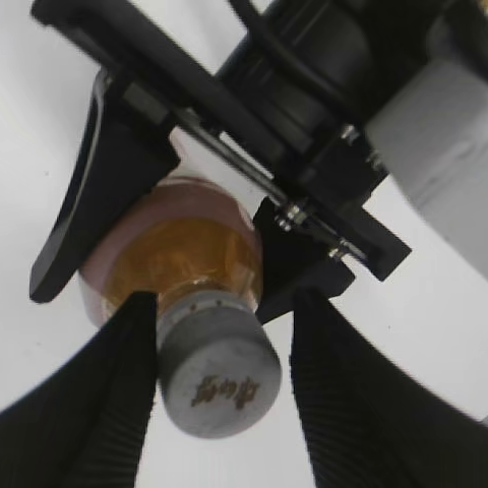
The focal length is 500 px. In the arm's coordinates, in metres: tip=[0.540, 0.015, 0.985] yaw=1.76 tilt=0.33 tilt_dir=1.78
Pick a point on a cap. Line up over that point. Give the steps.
Cap: at (218, 376)
Where the gripper would land: (228, 330)
Gap right in the image ~ -0.006 m
Gap up in the image ~ -0.005 m
Image right, in the arm's axes = (cos(yaw), sin(yaw)) = (cos(1.76), sin(1.76)) = (-0.188, 0.982)
Image up, in the arm's axes = (-sin(yaw), cos(yaw)) = (-0.982, -0.188)
Move = gap right * image right + gap up * image up = -0.006 * (-0.188, 0.982) + (-0.005) * (-0.982, -0.188) = (0.006, -0.005) m
New position = tip + move = (0.540, 0.015) + (0.006, -0.005) = (0.546, 0.010) m
Length of the move = sqrt(0.006**2 + (-0.005)**2) = 0.008 m
Already lined up (within 0.02 m)? 0.008 < 0.02, so yes
